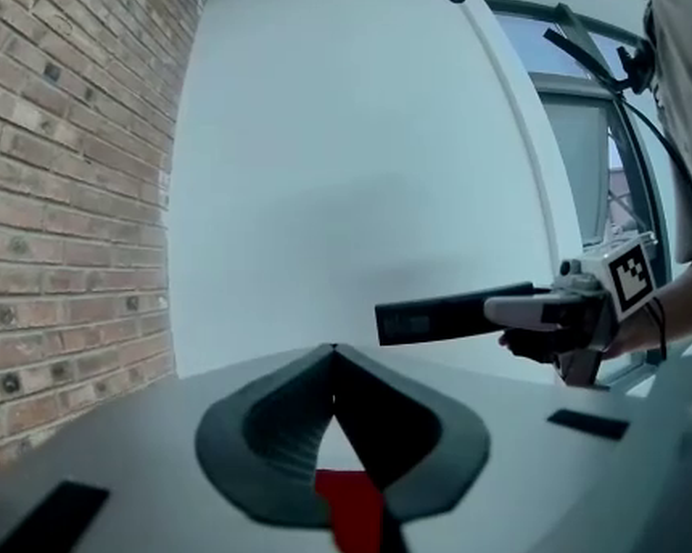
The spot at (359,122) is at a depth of 557 mm.
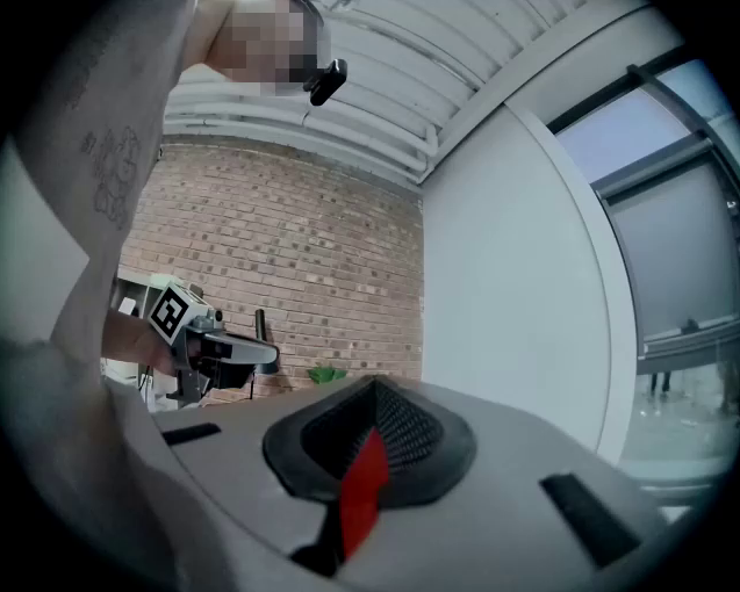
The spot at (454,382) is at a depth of 904 mm.
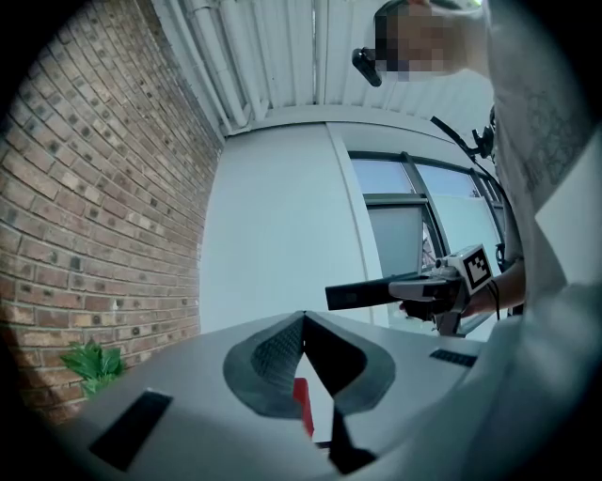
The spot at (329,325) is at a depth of 81 mm.
